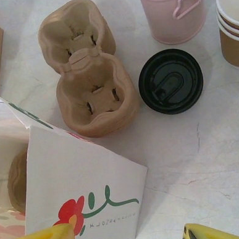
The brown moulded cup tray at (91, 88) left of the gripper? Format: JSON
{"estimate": true}
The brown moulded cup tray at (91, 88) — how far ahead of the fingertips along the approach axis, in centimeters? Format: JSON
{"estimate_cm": 30.8}
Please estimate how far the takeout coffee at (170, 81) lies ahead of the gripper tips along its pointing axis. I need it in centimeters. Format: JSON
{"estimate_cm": 29.6}
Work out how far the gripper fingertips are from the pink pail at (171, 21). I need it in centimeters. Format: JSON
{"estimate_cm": 33.7}
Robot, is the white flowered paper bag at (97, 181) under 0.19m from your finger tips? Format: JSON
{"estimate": true}
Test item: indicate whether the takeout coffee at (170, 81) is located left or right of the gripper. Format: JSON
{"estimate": "right"}
